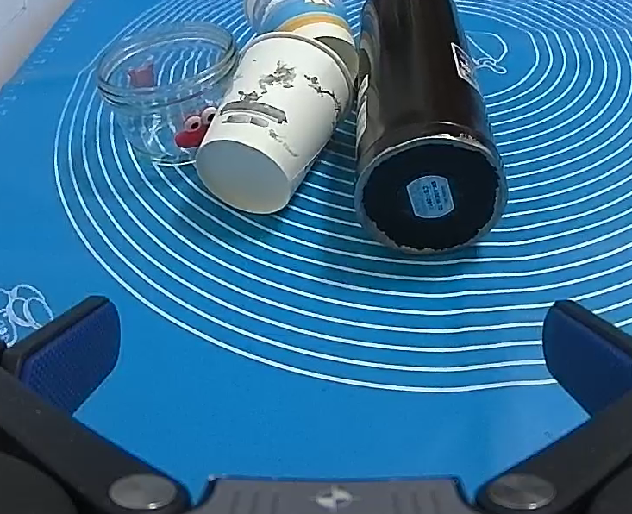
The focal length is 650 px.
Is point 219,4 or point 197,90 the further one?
point 219,4

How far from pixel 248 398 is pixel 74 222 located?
0.517ft

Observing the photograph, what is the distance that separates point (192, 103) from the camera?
13.24 inches

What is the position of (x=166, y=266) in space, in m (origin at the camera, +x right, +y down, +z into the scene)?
(-0.074, 0.006, 0.316)

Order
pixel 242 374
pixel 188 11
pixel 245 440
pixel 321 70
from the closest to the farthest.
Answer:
pixel 245 440 → pixel 242 374 → pixel 321 70 → pixel 188 11

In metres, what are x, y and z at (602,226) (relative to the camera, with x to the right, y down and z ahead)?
(0.143, -0.012, 0.301)

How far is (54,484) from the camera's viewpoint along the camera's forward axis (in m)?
0.064

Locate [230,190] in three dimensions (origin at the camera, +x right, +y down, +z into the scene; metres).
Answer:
(-0.043, -0.033, 0.323)

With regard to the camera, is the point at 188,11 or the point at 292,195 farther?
the point at 188,11

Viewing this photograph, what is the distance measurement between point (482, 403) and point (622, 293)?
0.088m

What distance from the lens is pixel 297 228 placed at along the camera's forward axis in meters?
0.326

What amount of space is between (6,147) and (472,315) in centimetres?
32.8

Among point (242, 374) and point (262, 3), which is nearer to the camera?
point (242, 374)

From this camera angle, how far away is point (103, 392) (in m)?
0.266

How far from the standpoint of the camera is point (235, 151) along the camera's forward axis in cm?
30.2

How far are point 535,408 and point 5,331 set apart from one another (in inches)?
9.66

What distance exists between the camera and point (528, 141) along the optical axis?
0.355 meters

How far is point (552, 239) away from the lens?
0.985ft

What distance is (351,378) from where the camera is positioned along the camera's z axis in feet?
0.858

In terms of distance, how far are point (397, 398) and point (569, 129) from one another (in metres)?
0.207

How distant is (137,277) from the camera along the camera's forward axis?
1.025 feet

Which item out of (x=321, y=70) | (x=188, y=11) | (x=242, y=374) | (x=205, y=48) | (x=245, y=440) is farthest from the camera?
(x=188, y=11)
